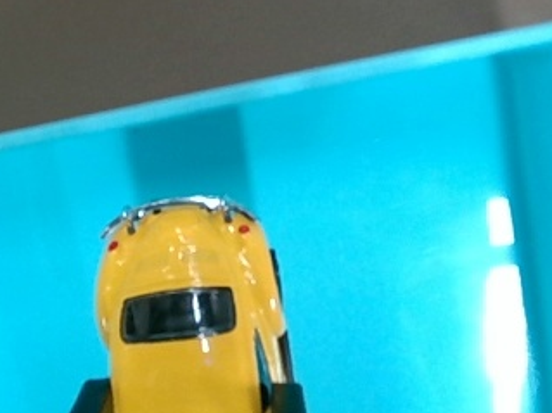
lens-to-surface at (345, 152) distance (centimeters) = 27
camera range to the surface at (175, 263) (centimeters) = 16
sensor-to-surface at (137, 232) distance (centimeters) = 16
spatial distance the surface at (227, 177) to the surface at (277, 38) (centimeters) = 6
